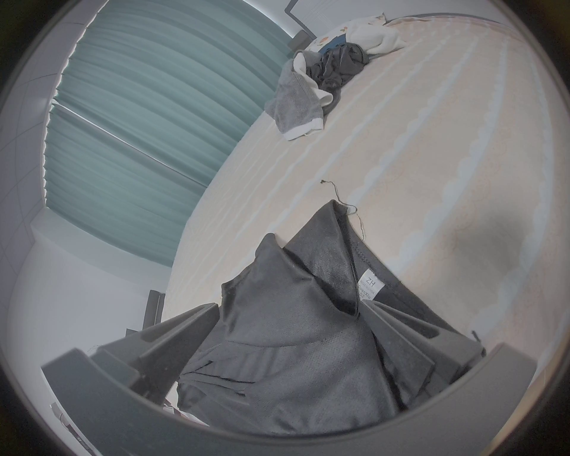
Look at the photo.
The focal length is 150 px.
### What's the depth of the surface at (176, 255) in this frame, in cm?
~107.4cm

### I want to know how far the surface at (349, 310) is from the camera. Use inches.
~4.2in

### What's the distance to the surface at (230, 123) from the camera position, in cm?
~123.5cm

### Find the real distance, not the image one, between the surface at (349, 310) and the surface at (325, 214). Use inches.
~3.5in

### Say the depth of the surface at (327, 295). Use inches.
~4.9in

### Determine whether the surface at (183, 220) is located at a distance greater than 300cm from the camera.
no

